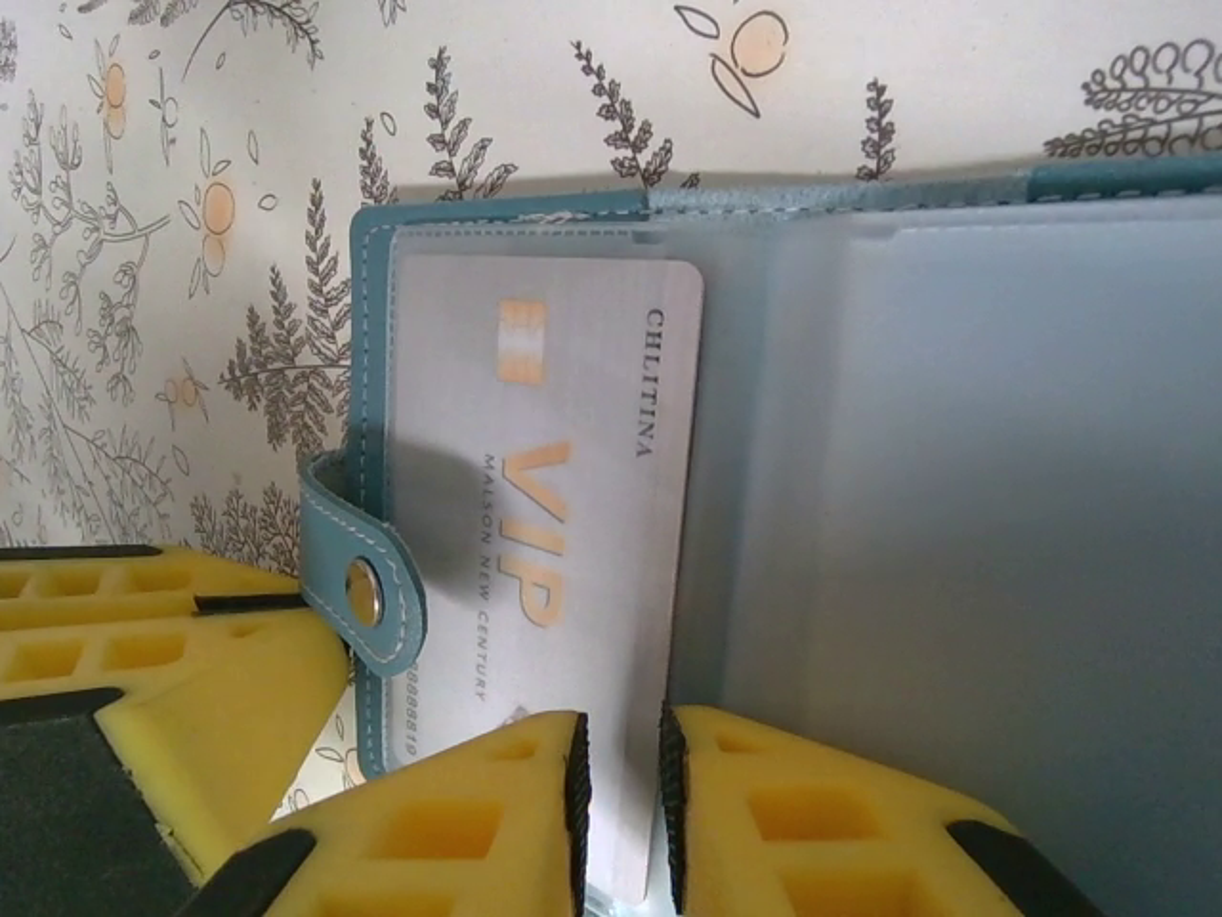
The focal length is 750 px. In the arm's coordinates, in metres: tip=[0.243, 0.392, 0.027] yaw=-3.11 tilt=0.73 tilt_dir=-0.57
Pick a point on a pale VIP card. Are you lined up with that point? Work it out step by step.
Pale VIP card: at (545, 516)
Spot straight below the gripper: (649, 728)
Error right in the image ≈ -0.015 m
Error up in the image ≈ 0.027 m
Image right, in the arm's axes = (cos(yaw), sin(yaw)) = (cos(-3.11), sin(-3.11)) = (-1.000, -0.032)
Image up, in the arm's axes = (-sin(yaw), cos(yaw)) = (0.032, -1.000)
Move = error right × image right + error up × image up = -0.015 × (-1.000, -0.032) + 0.027 × (0.032, -1.000) = (0.016, -0.027) m
New position = tip + move = (0.243, 0.392) + (0.016, -0.027) = (0.259, 0.365) m
Length of the move = √(0.016² + (-0.027)²) = 0.031 m
Lined up (within 0.02 m)? 0.031 ≥ 0.02, so no
